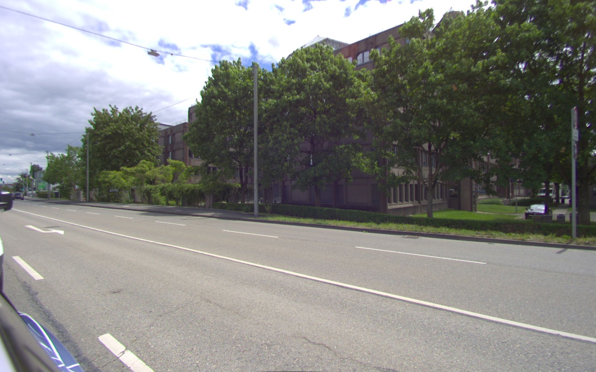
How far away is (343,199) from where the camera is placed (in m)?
30.2

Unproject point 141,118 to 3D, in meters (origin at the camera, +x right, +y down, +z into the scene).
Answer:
(-23.81, -10.16, 48.50)

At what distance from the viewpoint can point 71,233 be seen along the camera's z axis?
38.2 ft

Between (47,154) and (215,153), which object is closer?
(215,153)

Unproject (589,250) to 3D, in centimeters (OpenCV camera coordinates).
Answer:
(739, 159, 773)

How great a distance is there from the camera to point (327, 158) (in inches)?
851

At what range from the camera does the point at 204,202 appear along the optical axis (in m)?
30.3

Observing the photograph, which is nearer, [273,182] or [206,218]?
[206,218]

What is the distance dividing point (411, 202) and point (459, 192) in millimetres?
10539

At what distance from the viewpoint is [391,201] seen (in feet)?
91.8

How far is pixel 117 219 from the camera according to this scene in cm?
1861

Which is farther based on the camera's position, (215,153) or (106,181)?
(106,181)

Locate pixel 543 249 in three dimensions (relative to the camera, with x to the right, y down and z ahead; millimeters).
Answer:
(6521, 1625, 8078)

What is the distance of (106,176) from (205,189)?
23.4 meters

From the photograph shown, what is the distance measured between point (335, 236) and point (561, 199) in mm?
51189

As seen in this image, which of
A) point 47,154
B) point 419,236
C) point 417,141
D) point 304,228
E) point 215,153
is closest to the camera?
point 419,236

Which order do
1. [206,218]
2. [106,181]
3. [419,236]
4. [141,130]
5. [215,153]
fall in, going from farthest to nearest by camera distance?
[141,130] > [106,181] > [215,153] > [206,218] > [419,236]

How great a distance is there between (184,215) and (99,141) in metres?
31.5

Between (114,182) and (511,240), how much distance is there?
41.4m

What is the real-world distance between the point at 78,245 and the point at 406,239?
9.87m

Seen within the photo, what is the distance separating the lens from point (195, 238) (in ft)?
33.1

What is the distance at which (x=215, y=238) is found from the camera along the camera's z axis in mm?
10282

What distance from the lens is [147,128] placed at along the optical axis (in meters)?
48.7
